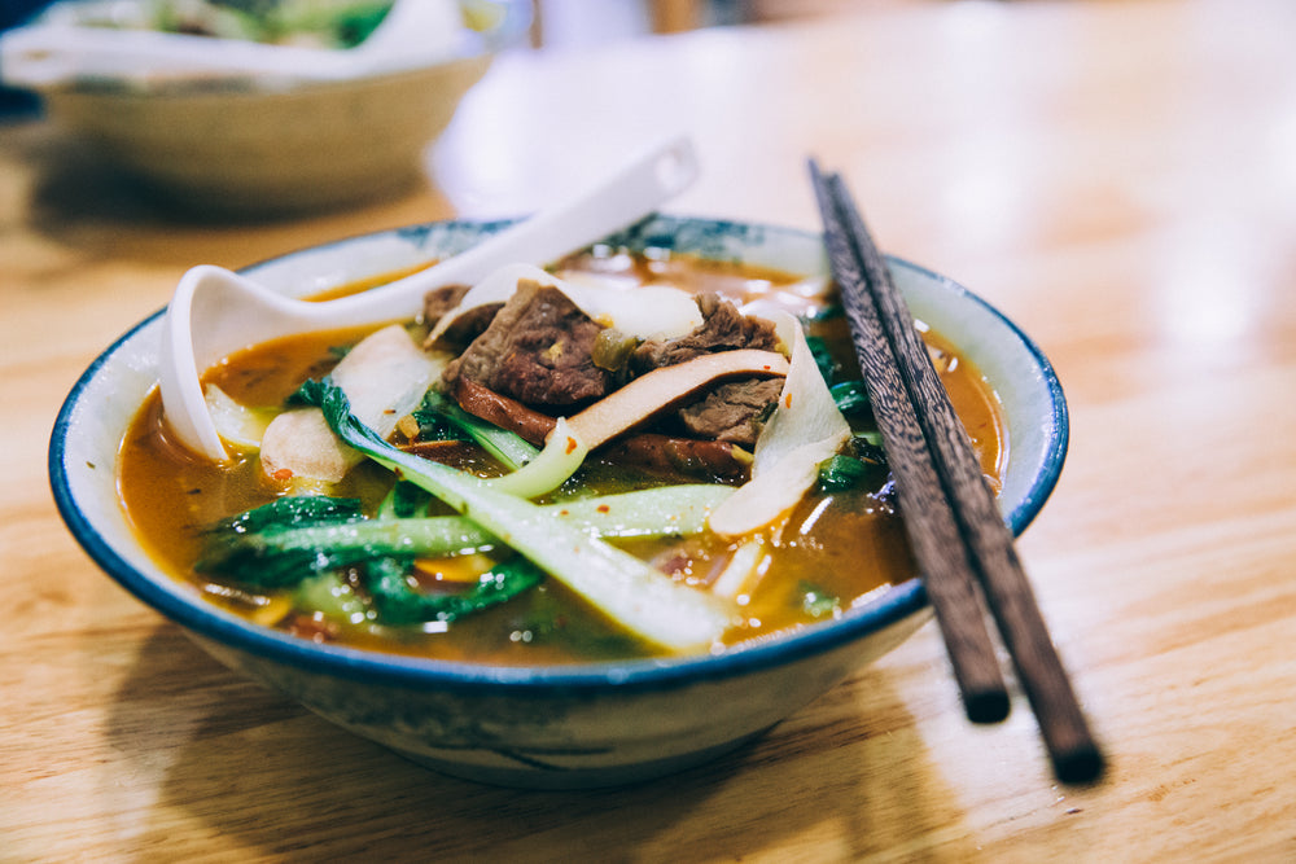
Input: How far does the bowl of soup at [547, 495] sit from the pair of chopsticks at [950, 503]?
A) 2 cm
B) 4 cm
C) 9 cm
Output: C
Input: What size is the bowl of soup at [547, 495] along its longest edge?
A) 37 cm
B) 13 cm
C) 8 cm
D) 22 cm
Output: D
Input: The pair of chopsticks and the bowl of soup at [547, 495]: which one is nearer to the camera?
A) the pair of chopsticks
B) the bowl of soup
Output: A
